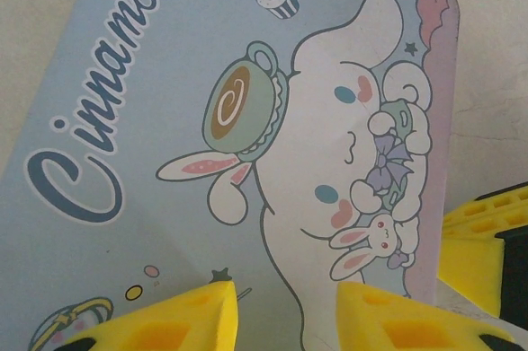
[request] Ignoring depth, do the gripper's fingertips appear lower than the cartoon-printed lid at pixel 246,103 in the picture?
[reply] yes
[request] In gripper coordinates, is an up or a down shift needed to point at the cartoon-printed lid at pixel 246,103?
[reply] up
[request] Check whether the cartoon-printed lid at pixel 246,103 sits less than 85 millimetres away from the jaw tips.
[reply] yes
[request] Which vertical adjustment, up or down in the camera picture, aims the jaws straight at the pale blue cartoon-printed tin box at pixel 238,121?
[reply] up
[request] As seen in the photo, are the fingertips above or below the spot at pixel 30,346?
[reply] above
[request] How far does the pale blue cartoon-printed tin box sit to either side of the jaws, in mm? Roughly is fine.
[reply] left by 13 millimetres
